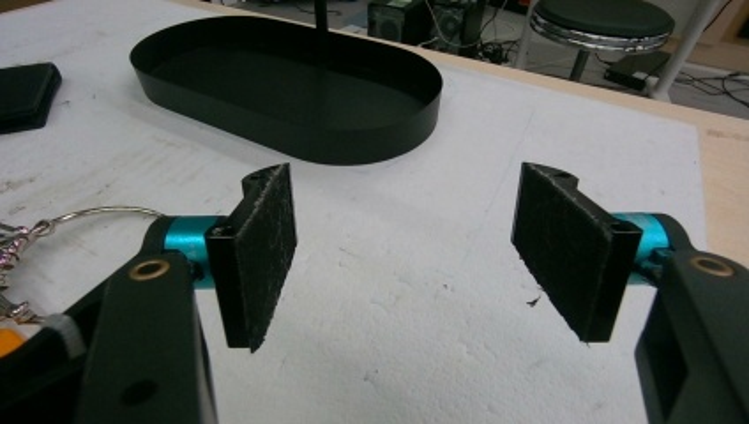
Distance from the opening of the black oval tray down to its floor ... 2.8 centimeters
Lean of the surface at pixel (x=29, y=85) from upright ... 89°
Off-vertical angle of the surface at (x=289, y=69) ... 88°
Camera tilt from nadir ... 46°
